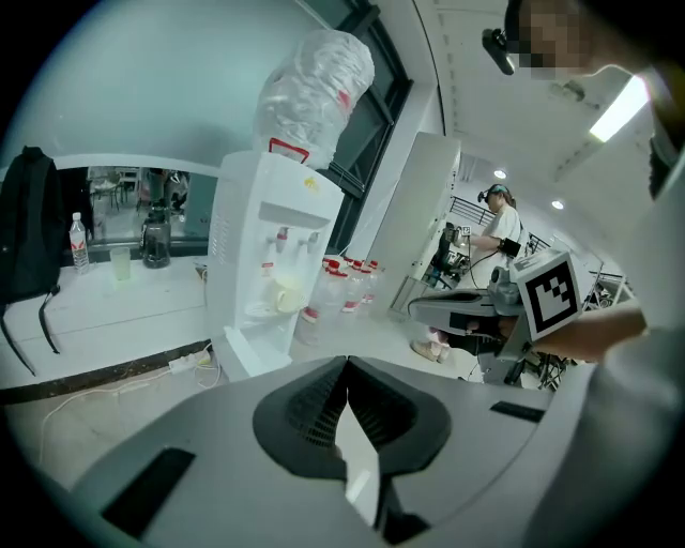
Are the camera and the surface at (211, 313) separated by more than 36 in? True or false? False.
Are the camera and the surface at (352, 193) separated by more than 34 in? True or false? True.
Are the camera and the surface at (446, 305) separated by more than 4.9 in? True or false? True.
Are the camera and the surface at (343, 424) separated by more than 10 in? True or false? True.
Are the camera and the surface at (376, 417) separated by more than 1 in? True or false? True.
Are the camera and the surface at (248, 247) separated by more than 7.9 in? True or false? True.
